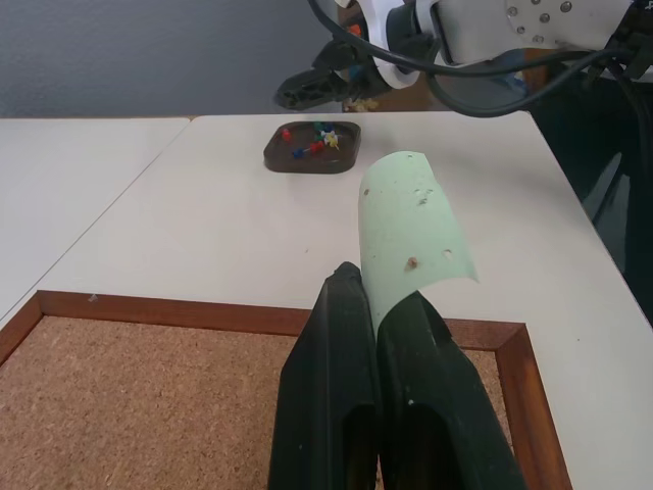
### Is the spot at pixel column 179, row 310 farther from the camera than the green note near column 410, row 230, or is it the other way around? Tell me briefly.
My answer is the spot at pixel column 179, row 310.

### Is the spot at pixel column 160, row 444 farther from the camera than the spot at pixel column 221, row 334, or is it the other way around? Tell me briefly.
My answer is the spot at pixel column 221, row 334.

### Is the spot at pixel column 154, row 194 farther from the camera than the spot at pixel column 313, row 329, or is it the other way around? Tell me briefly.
My answer is the spot at pixel column 154, row 194.

